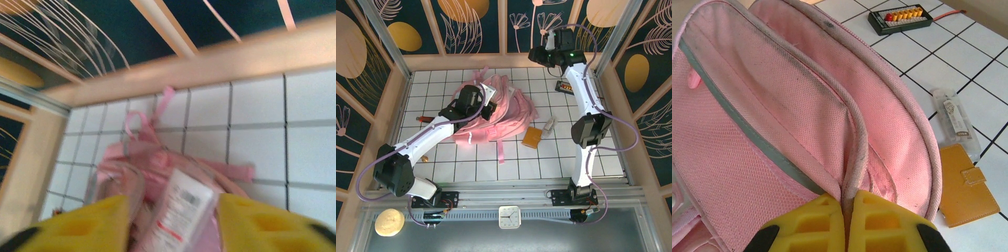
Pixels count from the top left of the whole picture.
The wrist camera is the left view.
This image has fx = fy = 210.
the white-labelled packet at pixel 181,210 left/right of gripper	right
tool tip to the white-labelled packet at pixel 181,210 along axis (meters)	0.164
